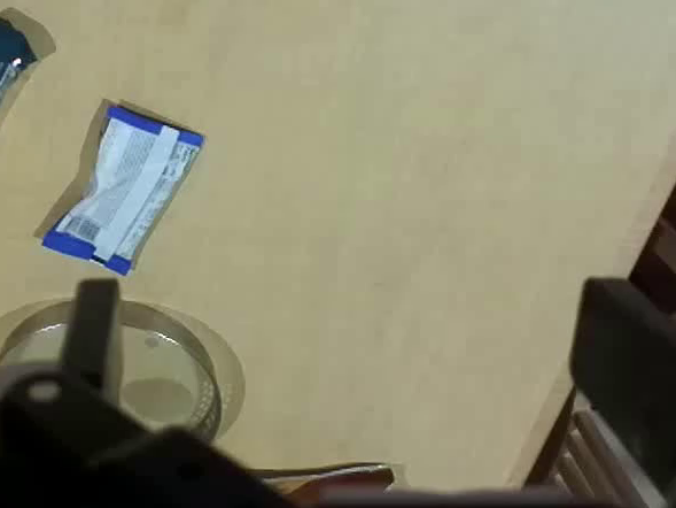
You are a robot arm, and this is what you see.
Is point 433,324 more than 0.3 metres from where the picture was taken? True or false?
true
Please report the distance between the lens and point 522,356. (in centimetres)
About 77.1 centimetres from the camera.
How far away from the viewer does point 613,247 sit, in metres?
It's roughly 0.709 metres from the lens.
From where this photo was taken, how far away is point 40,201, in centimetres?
Estimated at 61.4 centimetres.
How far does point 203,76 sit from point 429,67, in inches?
Close to 6.1 inches.
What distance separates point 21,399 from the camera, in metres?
That's 0.107 metres.
